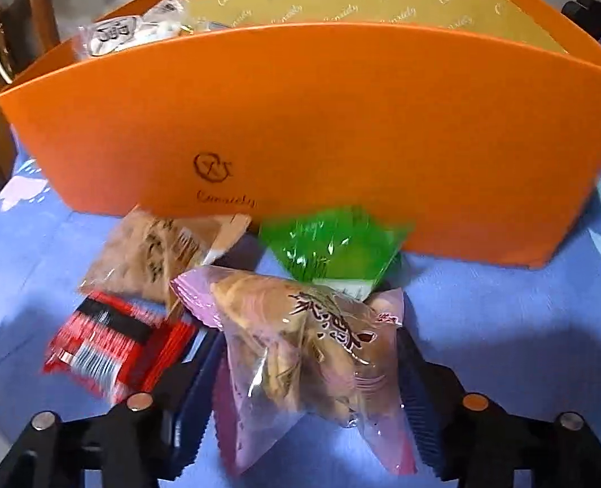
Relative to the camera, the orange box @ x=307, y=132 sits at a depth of 12.9 cm.
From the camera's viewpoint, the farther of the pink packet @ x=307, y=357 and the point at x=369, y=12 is the point at x=369, y=12.
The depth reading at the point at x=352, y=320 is 11.3 cm.
